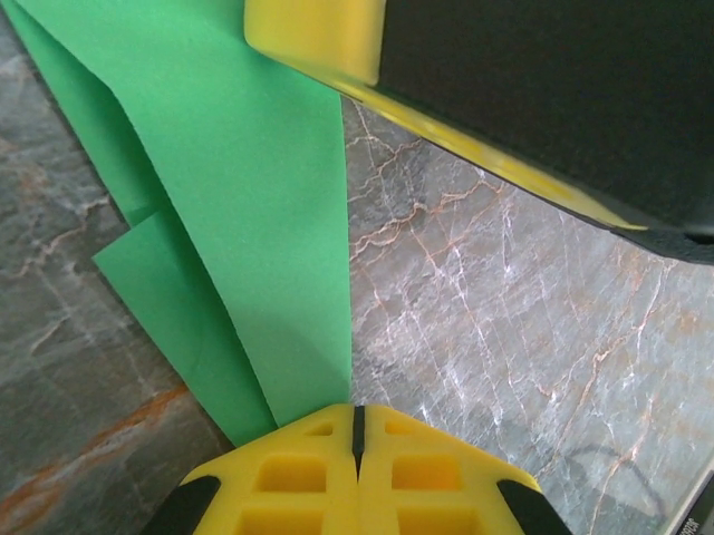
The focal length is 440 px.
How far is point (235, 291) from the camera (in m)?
0.074
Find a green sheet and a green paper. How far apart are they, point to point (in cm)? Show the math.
Green sheet: at (239, 133), depth ≈ 7.1 cm
Green paper: at (152, 264), depth ≈ 6.7 cm
Difference across the image ≈ 2.5 cm
Depth difference = 7.1 - 6.7 = 0.4 cm
Total distance = √(difference across the image² + depth difference²) = √(2.5² + 0.4²) = 2.5 cm
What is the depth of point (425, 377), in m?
0.111
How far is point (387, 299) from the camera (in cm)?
10.0
